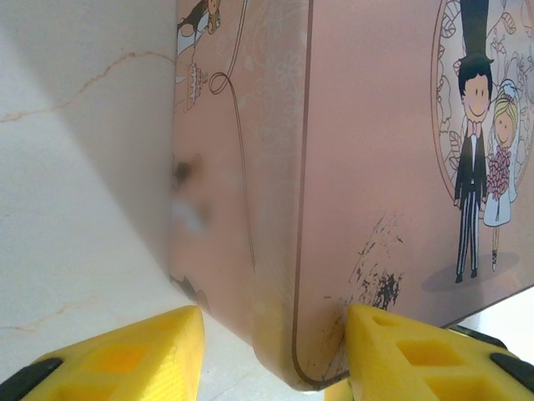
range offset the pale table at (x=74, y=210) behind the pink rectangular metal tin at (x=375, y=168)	2.3 centimeters
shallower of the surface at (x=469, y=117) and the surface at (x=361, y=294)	The surface at (x=361, y=294)
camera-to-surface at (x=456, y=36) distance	12.4 centimeters
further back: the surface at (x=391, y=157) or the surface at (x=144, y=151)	The surface at (x=144, y=151)
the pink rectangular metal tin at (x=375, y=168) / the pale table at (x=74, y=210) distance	10.9 centimeters
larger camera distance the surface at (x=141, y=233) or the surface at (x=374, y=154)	The surface at (x=141, y=233)
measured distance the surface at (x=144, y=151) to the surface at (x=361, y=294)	10.1 centimeters
